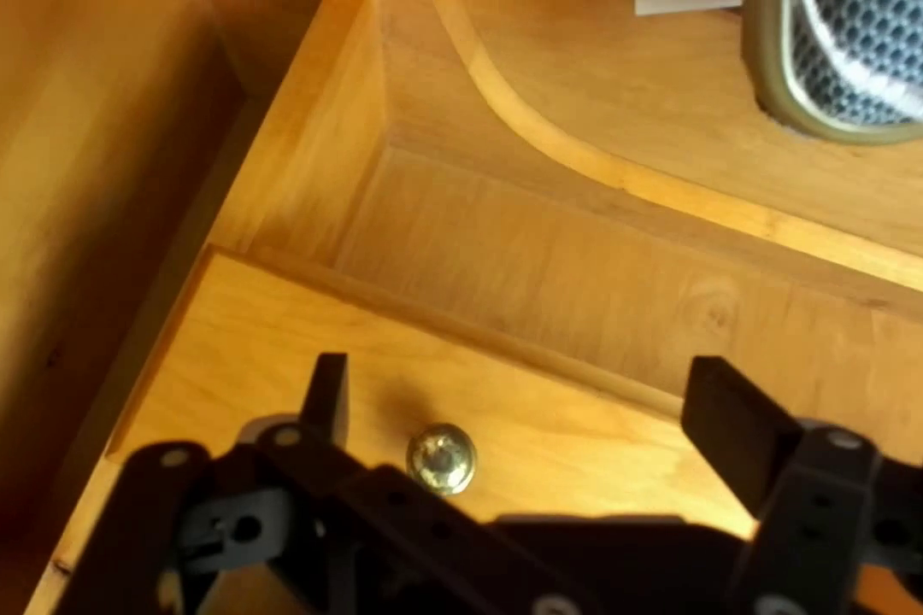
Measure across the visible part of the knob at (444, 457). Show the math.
True span ≈ 2.2 cm
Edge pixels: (413, 437), (473, 477)
Span in the image = sqrt((473 - 413)^2 + (477 - 437)^2) = 72 px
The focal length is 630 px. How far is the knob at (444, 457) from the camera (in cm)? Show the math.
Depth = focal length * true span / span in the image = 630 * 2.2 / 72 = 19.2 cm
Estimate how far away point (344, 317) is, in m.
0.217
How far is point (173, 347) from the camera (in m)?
0.217
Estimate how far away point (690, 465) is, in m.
0.202
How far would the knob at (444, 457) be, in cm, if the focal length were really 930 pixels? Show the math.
Depth = focal length * true span / span in the image = 930 * 2.2 / 72 = 28.4 cm
